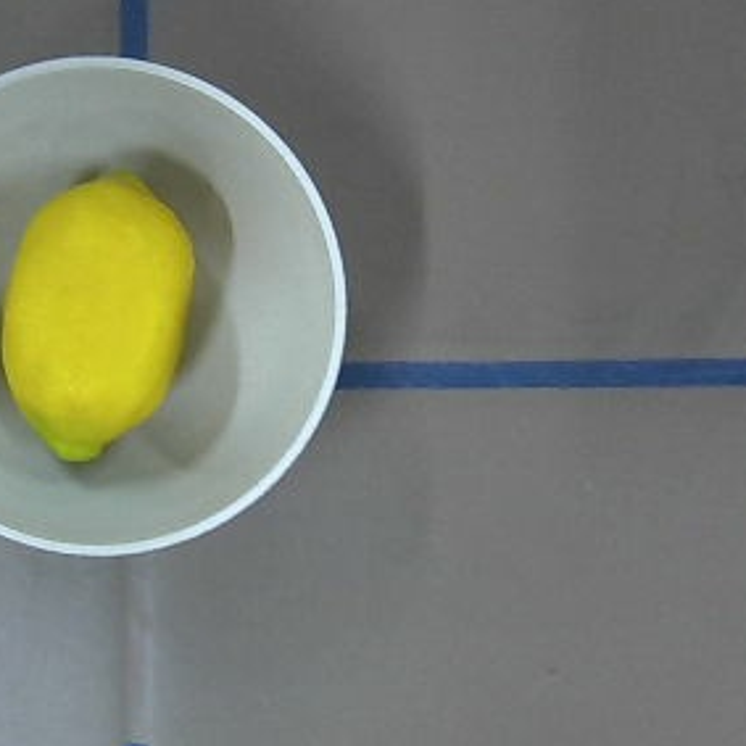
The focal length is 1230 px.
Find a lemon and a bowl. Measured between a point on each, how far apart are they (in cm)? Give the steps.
Lemon: at (106, 262), depth ≈ 38.3 cm
Bowl: at (46, 125), depth ≈ 39.2 cm
Difference in the image plane ≈ 5.0 cm
Depth difference = 39.2 - 38.3 = 0.9 cm
Distance = sqrt(difference in the image plane^2 + depth difference^2) = sqrt(5.0^2 + 0.9^2) = 5.1 cm
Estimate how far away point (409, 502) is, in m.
0.447
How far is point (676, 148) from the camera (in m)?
0.431
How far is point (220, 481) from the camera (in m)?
0.400
